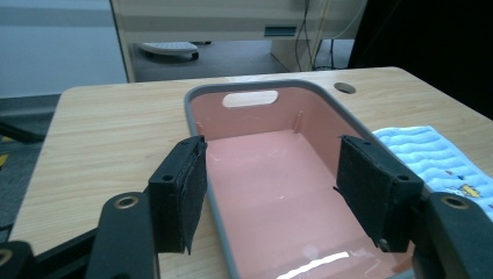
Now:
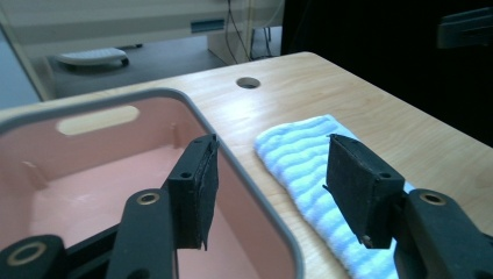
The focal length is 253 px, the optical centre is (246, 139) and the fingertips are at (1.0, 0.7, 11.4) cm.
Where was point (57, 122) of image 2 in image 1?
[225, 95]
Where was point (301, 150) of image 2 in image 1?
[408, 152]
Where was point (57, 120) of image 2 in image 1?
[226, 93]
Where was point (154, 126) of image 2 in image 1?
[285, 110]
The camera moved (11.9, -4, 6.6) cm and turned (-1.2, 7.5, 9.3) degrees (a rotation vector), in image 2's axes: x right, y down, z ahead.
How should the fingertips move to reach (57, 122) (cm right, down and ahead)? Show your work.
In image 1: (225, 95)
Lens distortion: small
Corrected for the turn = (225, 95) rotated by (1.2, -7.5, -9.3) degrees = (184, 95)
Disparity in x = 184 - 57 = 127 px
Pixels from centre = 184 - 246 = -62 px
Depth = (focal length * move right - pixels from centre * move ahead) / disparity = (253 * 11.9 - (-62) * 6.6) / 127 = (3010.7 - (-409.2)) / 127 = 3419.9 / 127 = 26.9 cm
Right of the camera ≈ -20.3 cm
Down from the camera ≈ -1.8 cm
From the fingertips = (right, down, depth) - fingertips = (-20.3, -1.8, 26.9) - (1.0, 0.7, 11.4) = (-21.3, -2.5, 15.5) cm
Between the fingers? no
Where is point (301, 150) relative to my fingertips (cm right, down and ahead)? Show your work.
In image 1: (408, 152)
Lens distortion: small
Corrected for the turn = (408, 152) rotated by (1.2, -7.5, -9.3) degrees = (364, 124)
Disparity in x = 364 - 301 = 63 px
Pixels from centre = 364 - 246 = 118 px
Depth = (focal length * move right - pixels from centre * move ahead) / disparity = (253 * 11.9 - 118 * 6.6) / 63 = (3010.7 - 778.8) / 63 = 2231.9 / 63 = 35.4 cm
Right of the camera = (x - centre x) * depth / focal length = (301 - 246) * 35.4 / 253 = 7.7 cm
Down from the camera = (y - centre y) * depth / focal length = (150 - 139) * 35.4 / 253 = 1.5 cm
From the fingertips = (right, down, depth) - fingertips = (7.7, 1.5, 35.4) - (1.0, 0.7, 11.4) = (6.7, 0.8, 24.0) cm
Between the fingers? no
